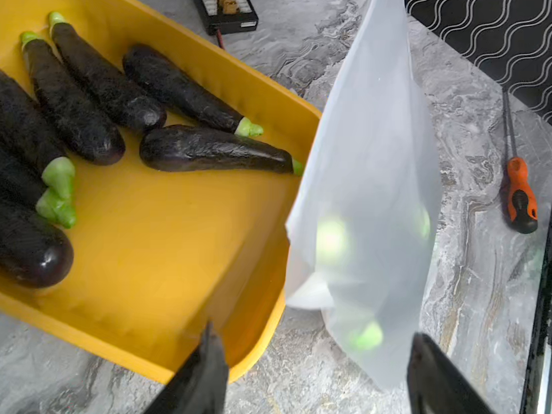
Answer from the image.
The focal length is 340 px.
**Question:** do i go right to grab the yellow tray @ (158, 254)?
**Answer:** no

**Question:** What advance is still needed to bring the fingertips level with the yellow tray @ (158, 254)? Answer in centimetres. Leave out the unit.
**Answer:** 17.6

